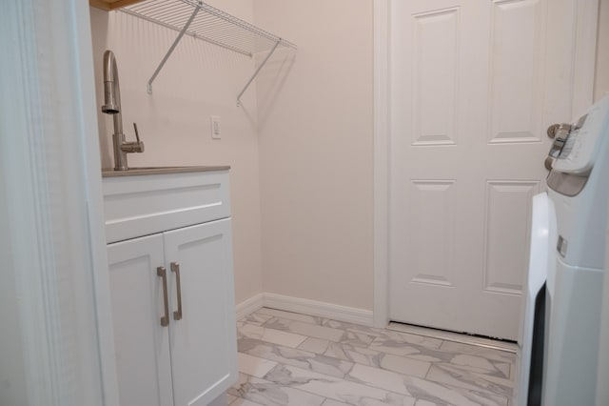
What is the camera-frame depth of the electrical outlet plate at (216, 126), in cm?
201.2
